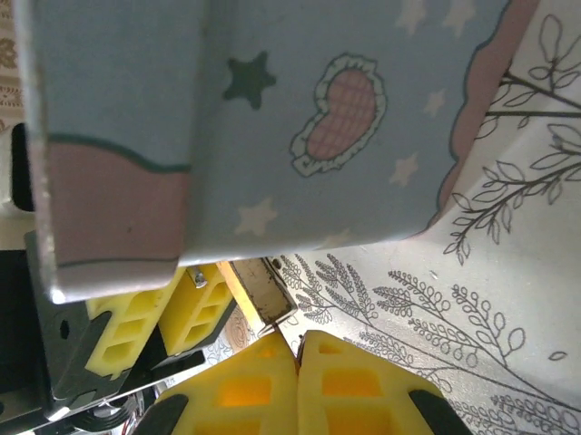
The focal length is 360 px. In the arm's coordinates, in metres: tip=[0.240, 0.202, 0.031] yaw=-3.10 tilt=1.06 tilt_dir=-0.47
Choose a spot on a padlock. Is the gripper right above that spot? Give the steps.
Padlock: at (259, 292)
Where the gripper would land: (357, 336)
Gap right in the picture ~ -0.010 m
Gap up in the picture ~ 0.014 m
Picture right, in the arm's axes = (cos(yaw), sin(yaw)) = (cos(-3.10), sin(-3.10)) = (-0.999, -0.042)
Picture up, in the arm's axes = (-sin(yaw), cos(yaw)) = (0.042, -0.999)
Move = gap right * picture right + gap up * picture up = -0.010 * (-0.999, -0.042) + 0.014 * (0.042, -0.999) = (0.011, -0.014) m
Target = tip + move = (0.240, 0.202) + (0.011, -0.014) = (0.251, 0.188) m
Length of the move = sqrt(0.011**2 + (-0.014)**2) = 0.018 m
Lined up (within 0.02 m)? 0.018 < 0.02, so yes
